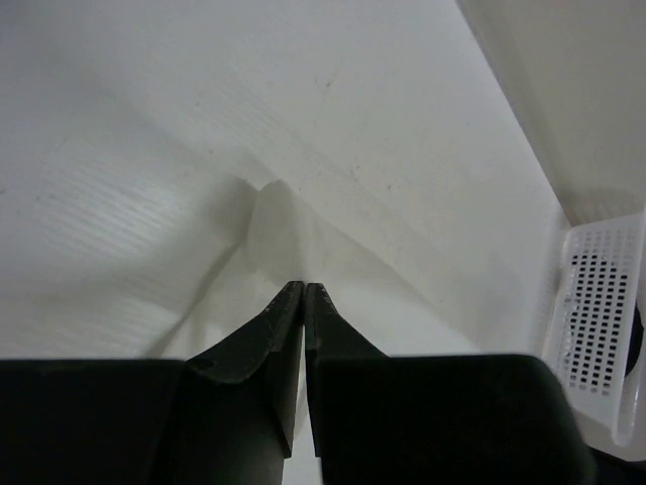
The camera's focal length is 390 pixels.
distance from camera to the spot at pixel (56, 105)? Answer in a sentence. Answer: It's 152 mm away.
Tell me how far into the scene the perforated basket wall at (598, 321) sits, measured from the camera. Answer in a sentence. Answer: The camera is 561 mm from the perforated basket wall at (598, 321).
which one closer to camera, the spot at pixel (560, 349) or the spot at pixel (190, 92)? Answer in a sentence. Answer: The closer one is the spot at pixel (190, 92).
For the log: distance between the perforated basket wall at (598, 321) and the spot at pixel (190, 92)? Tell me briefly. Answer: Around 624 mm, point to point.
Guess how far the spot at pixel (211, 235) is from the lens. Tell me briefly. Answer: Somewhere near 202 mm.
